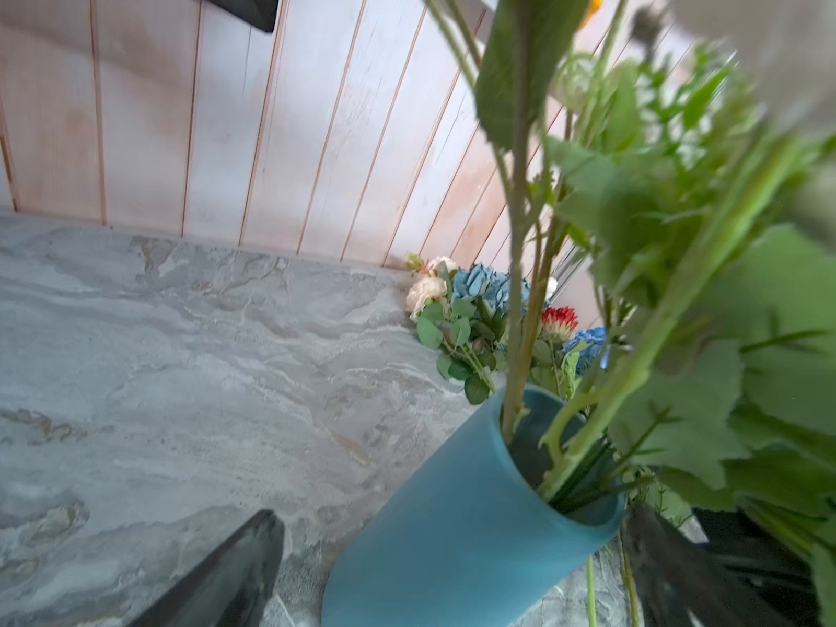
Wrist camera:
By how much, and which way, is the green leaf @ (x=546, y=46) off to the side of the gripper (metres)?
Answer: 0.023 metres to the right.
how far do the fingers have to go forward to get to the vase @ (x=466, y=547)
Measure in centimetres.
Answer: 3.1 centimetres.
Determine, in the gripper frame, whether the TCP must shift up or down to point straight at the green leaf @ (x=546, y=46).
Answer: Up.
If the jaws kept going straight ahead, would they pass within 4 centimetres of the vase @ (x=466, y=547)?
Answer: No.
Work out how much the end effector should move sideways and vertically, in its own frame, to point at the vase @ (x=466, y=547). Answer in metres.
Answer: 0.008 metres to the right and 0.057 metres down.
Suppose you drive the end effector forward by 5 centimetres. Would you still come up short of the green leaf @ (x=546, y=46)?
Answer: No.
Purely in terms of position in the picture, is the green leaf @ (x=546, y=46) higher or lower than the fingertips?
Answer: Higher.
